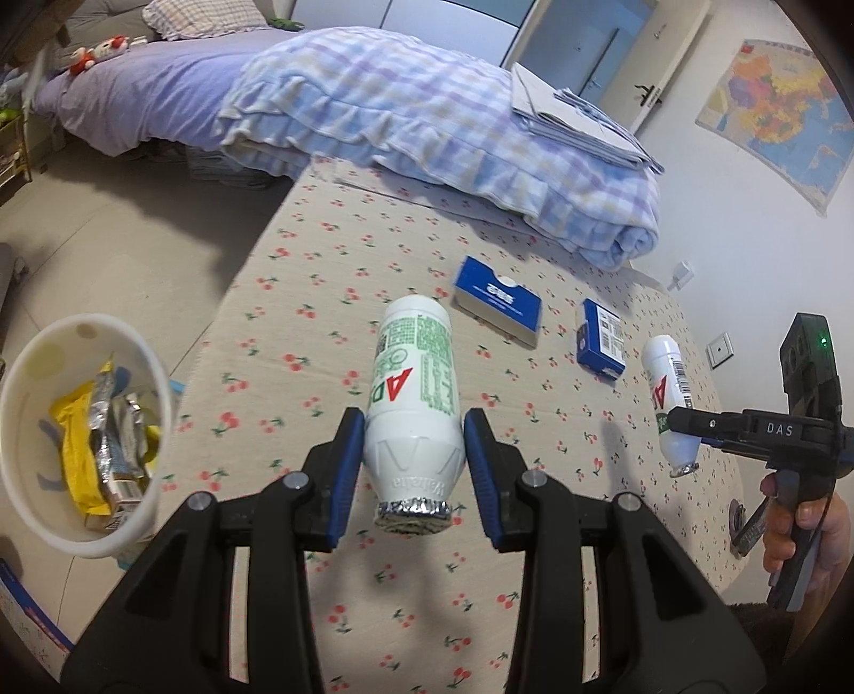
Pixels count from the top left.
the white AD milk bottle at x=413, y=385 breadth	3 centimeters.
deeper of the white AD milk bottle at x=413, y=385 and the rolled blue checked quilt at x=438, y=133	The rolled blue checked quilt.
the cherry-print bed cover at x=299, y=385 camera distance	21 centimeters.
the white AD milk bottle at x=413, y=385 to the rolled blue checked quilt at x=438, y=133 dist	35 centimeters.
